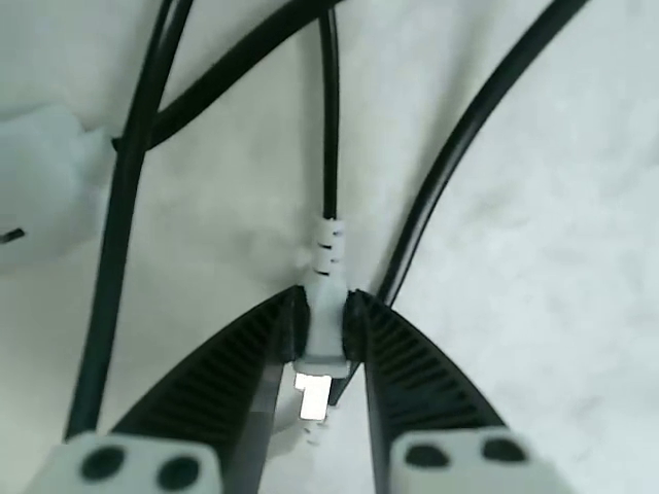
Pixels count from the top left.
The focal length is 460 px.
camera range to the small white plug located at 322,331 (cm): 12
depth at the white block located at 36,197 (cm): 11
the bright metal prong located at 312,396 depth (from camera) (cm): 13
